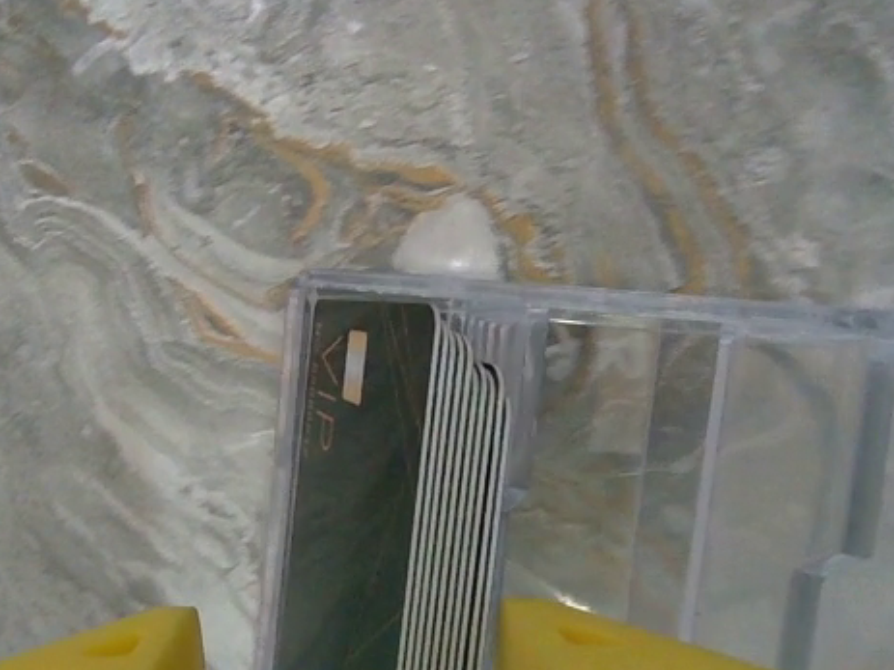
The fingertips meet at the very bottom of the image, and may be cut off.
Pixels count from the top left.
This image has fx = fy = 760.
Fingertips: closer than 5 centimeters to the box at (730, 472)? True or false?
false
